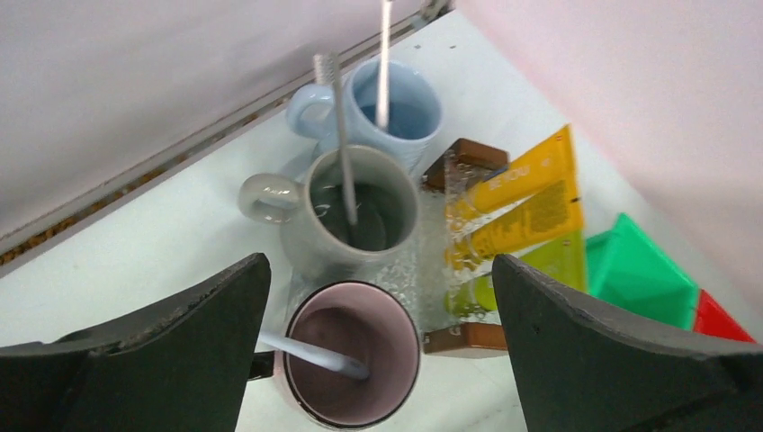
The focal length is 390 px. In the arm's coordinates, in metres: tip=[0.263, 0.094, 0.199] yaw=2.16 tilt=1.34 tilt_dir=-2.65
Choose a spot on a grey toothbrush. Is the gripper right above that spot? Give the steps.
Grey toothbrush: at (324, 62)
Going straight down, the gripper lands at: (296, 335)
Gap right in the picture ~ -0.018 m, ignoring height (the point only appears right of the landing spot because of the viewpoint)
Gap up in the picture ~ 0.156 m
Picture right, in the arm's axes = (cos(yaw), sin(yaw)) = (cos(2.16), sin(2.16)) = (-0.556, 0.831)
Picture up, in the arm's axes = (-sin(yaw), cos(yaw)) = (-0.831, -0.556)
Move = gap right * picture right + gap up * picture up = -0.018 * (-0.556, 0.831) + 0.156 * (-0.831, -0.556) = (-0.120, -0.102) m
New position = tip + move = (0.263, 0.094) + (-0.120, -0.102) = (0.143, -0.008) m
Length of the move = sqrt((-0.120)**2 + (-0.102)**2) = 0.157 m
Lined up (within 0.02 m)? 0.157 >= 0.02, so no
